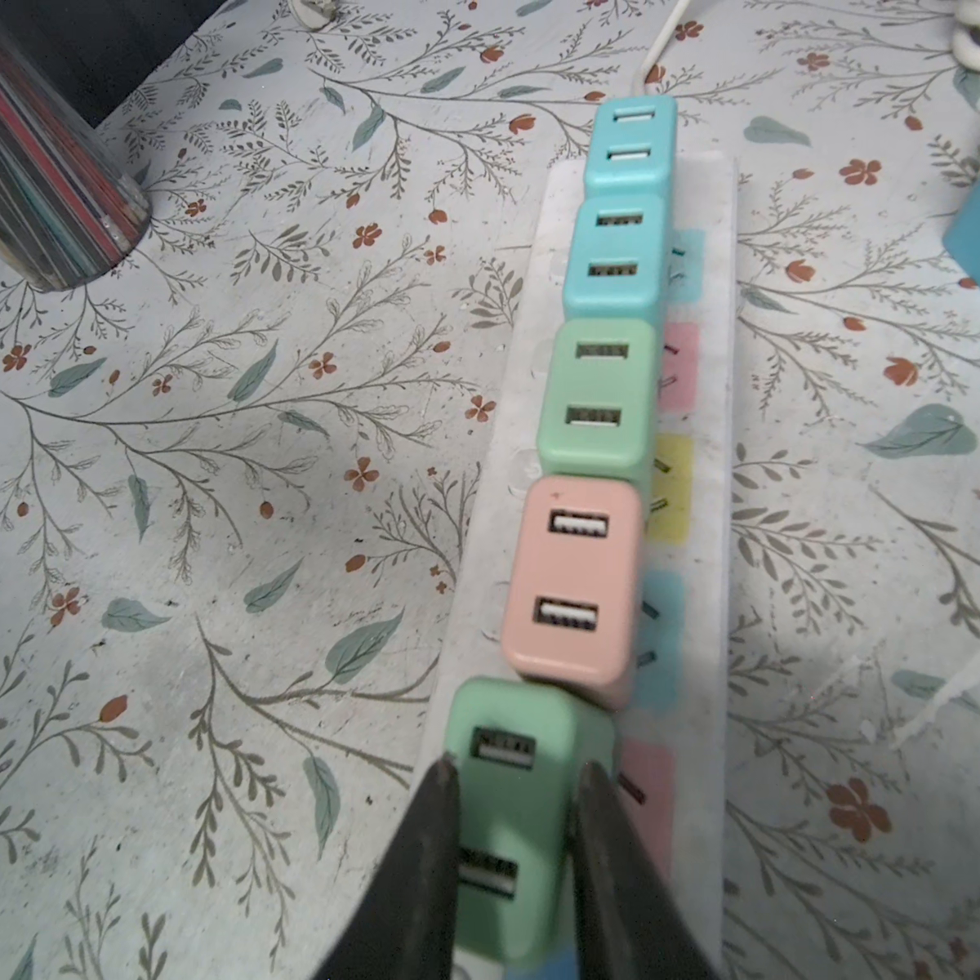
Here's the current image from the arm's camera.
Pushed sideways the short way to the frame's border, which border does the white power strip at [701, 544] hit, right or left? Right.
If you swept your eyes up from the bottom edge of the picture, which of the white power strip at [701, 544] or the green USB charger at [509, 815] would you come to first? The green USB charger.
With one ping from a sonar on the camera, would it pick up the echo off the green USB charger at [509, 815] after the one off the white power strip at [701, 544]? No.
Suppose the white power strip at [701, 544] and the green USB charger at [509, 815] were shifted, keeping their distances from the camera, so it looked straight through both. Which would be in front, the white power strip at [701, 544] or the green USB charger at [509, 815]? The green USB charger.
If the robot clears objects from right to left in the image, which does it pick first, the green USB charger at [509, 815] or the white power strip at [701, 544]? The white power strip.
